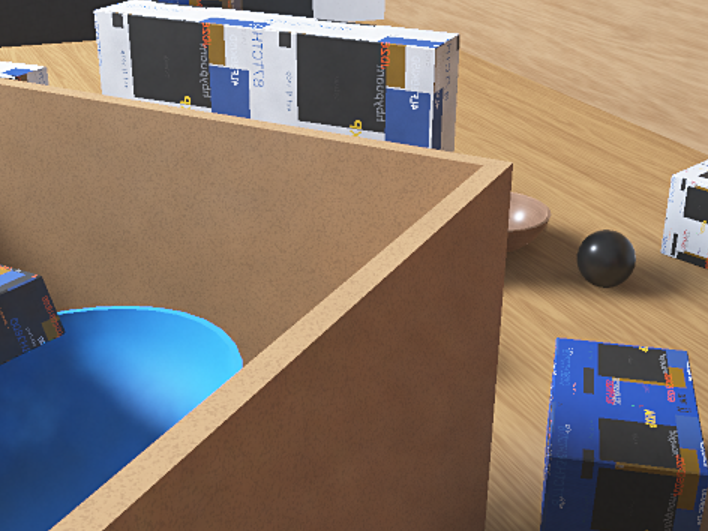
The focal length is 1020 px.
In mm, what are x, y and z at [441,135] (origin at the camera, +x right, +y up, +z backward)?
(69, 102, -799)

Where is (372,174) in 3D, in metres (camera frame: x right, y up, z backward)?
(0.009, 0.041, -0.461)

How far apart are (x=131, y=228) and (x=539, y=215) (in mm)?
467

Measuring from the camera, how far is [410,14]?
1.75 meters

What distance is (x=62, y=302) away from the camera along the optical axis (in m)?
0.59

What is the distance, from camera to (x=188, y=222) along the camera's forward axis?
521mm

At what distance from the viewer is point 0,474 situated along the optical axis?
0.45 meters

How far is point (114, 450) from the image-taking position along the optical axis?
0.45m

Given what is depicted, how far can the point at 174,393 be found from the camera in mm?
458

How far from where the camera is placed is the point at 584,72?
1.33m

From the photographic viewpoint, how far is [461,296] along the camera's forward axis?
1.342 feet
